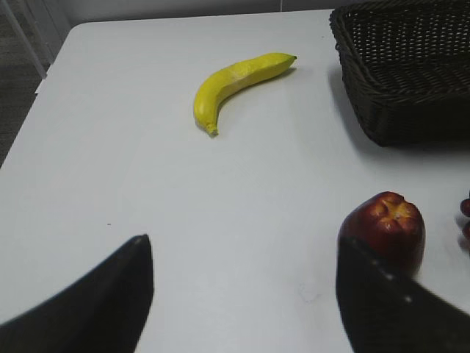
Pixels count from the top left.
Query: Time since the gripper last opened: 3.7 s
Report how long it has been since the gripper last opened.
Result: 3.7 seconds
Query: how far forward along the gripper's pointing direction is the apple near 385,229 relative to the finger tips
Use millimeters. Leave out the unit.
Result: 161
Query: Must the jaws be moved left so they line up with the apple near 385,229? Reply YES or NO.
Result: NO
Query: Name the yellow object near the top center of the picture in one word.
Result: Banana
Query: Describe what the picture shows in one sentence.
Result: A white tabletop holds a banana, a dark red apple and a black basket, with blurry dark gripper fingers at the bottom edge.
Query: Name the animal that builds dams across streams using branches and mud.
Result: The beaver
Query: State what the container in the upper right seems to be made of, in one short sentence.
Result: It seems to be made of dark plastic.
